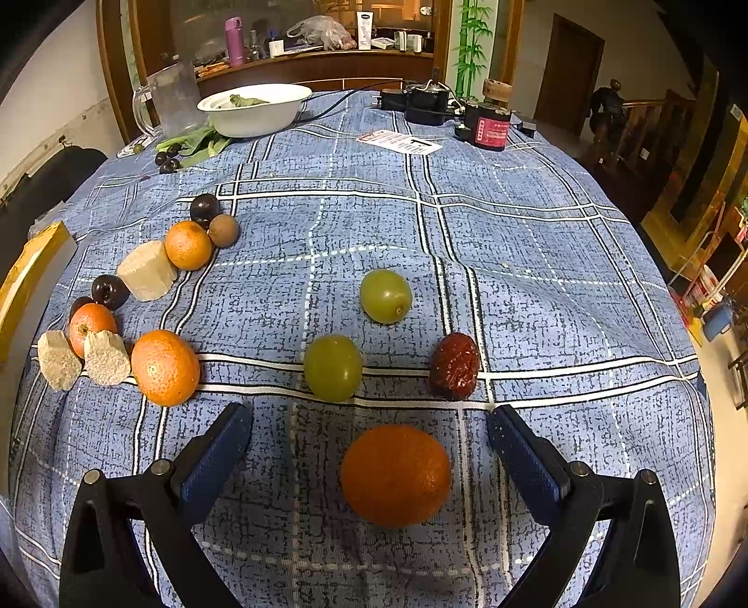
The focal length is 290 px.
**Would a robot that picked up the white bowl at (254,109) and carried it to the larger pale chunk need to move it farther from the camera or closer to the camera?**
Closer

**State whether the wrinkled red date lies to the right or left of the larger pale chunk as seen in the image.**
Right

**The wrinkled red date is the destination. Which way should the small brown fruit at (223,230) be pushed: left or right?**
Right

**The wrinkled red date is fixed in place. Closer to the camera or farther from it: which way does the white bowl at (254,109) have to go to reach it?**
Closer

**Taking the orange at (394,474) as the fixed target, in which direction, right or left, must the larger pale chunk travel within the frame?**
Right

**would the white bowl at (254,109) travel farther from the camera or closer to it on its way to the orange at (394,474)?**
Closer

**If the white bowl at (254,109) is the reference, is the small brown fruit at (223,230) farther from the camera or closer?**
Closer

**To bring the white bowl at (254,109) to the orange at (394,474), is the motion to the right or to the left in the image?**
Right

